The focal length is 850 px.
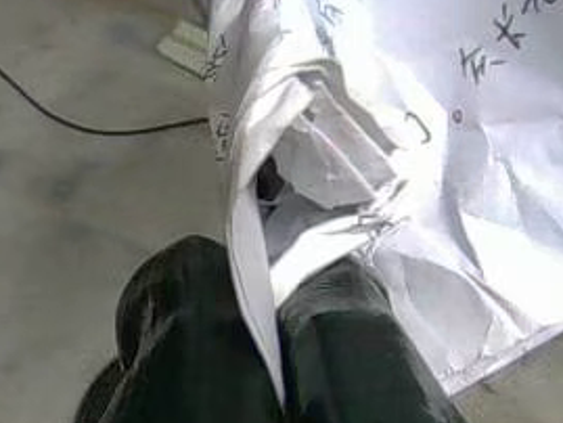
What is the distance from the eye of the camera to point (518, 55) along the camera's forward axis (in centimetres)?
10.5

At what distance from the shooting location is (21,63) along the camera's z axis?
45.93 inches

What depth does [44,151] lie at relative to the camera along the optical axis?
3.498 feet

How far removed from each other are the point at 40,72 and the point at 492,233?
1138 millimetres

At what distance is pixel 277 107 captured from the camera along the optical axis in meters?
0.097

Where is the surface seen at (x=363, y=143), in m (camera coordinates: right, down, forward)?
(0.009, -0.008, 0.099)

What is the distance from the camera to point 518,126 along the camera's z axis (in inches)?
4.08

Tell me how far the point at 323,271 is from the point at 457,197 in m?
0.019

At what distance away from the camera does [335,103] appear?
9.7cm

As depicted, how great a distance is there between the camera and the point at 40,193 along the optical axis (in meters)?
1.019

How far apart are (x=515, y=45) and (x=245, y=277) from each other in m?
0.048

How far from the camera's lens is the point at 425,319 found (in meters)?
0.101

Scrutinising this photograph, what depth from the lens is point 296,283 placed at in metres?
0.090

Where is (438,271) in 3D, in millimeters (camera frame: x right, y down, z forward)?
(18, 7, 101)

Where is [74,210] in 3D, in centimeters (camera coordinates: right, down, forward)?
(-25.2, -0.1, 101.5)
